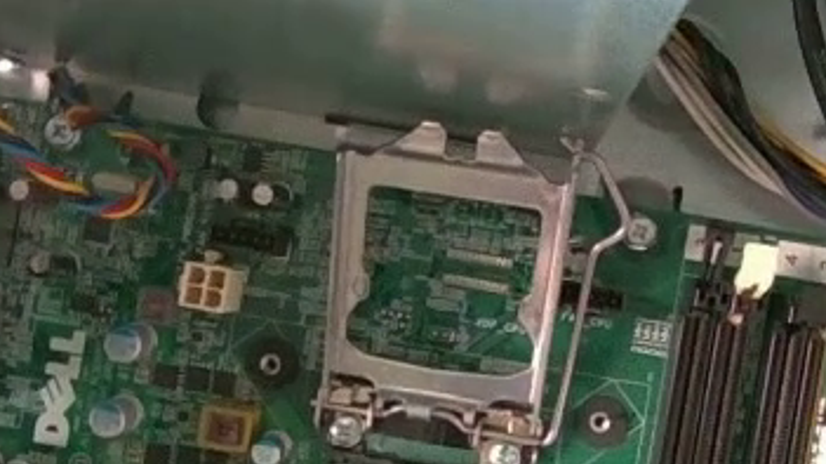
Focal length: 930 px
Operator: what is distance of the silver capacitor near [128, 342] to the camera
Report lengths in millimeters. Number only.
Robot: 209
